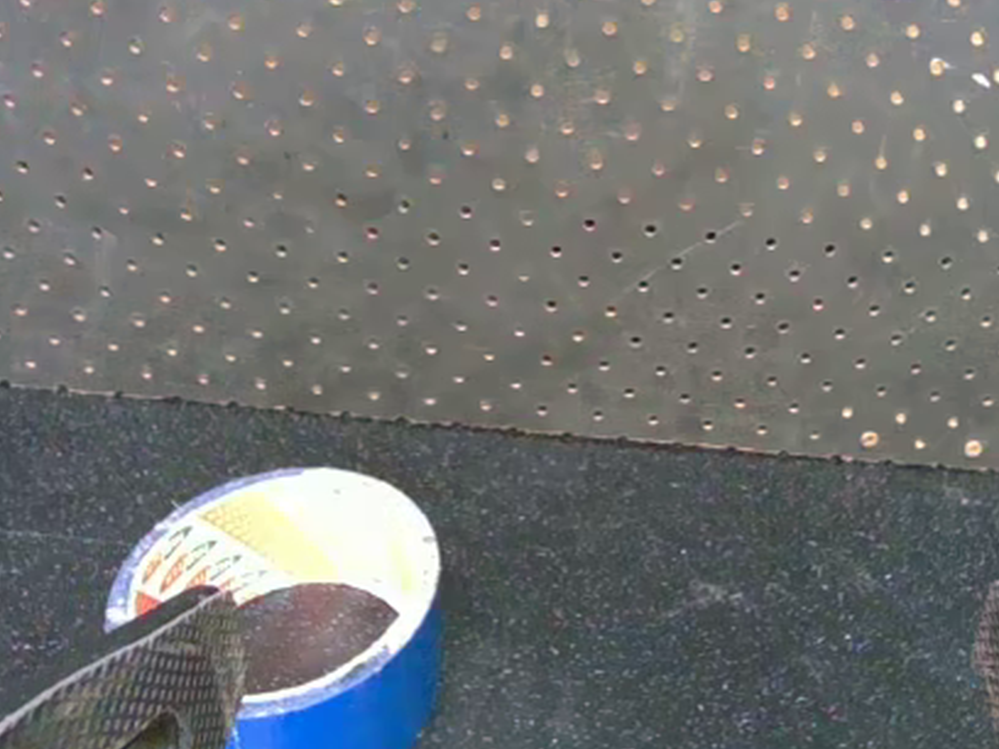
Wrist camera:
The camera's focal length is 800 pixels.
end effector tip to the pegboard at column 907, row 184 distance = 10.9 inches
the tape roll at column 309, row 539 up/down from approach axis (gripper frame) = down by 4.5 inches
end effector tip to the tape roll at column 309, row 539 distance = 8.3 inches
